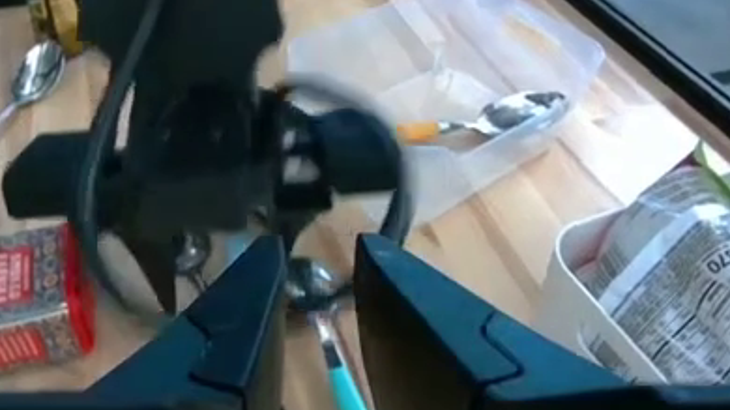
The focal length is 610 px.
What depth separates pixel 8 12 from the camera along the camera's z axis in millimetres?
543

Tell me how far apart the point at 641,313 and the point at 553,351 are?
0.242m

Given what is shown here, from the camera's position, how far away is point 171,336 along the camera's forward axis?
67mm

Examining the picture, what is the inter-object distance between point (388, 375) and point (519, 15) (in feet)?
1.981

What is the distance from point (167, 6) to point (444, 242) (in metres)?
0.278

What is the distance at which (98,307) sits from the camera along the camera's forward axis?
1.122 feet

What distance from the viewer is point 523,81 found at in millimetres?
554

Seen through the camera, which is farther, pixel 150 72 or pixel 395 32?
pixel 395 32

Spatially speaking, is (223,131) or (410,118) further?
(410,118)

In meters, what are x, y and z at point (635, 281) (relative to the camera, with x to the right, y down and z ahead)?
(0.118, 0.033, 0.292)

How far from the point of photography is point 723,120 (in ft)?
1.752

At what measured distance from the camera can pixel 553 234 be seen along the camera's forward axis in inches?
17.02

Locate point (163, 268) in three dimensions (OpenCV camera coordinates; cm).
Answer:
(-10.3, 3.3, 30.3)

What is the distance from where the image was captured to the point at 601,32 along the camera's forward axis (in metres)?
0.631

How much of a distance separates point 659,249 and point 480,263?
13.1 cm

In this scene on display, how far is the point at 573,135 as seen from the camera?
0.510 meters

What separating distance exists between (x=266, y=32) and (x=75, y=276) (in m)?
0.194

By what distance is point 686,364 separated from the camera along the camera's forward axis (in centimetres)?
27.7

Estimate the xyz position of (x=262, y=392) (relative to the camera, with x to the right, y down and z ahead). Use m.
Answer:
(-0.013, 0.023, 0.074)

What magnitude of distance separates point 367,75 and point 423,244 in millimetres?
187

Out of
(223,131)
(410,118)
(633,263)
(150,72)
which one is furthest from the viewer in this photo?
(410,118)

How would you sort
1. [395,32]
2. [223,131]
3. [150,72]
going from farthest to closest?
[395,32]
[223,131]
[150,72]

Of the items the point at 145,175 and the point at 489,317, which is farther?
the point at 145,175
